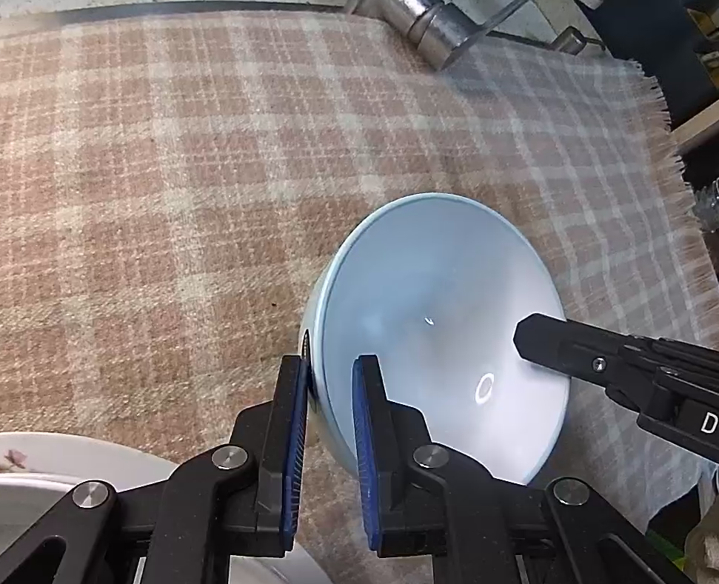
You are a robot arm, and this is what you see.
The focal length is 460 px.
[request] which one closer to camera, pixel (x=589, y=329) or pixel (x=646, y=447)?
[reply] pixel (x=589, y=329)
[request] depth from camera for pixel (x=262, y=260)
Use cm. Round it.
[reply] 19
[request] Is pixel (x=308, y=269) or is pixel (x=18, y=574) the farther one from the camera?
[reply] pixel (x=308, y=269)
